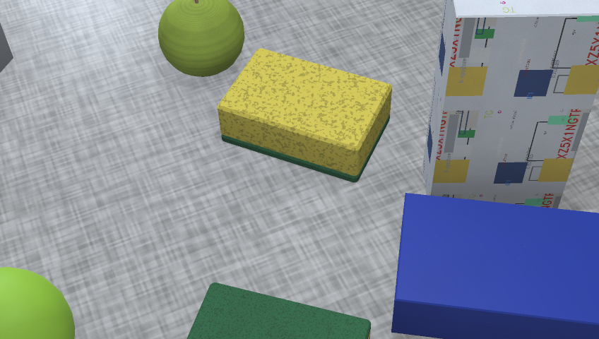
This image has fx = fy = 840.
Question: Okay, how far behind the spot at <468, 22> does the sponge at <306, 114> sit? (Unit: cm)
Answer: ~13.0 centimetres

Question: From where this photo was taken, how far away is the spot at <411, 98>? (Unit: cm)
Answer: ~60.7 centimetres

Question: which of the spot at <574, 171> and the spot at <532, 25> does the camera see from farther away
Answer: the spot at <574, 171>

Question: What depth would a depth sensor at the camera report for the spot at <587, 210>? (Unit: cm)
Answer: ~53.7 centimetres

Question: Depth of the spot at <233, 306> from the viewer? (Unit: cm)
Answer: ~45.5 centimetres

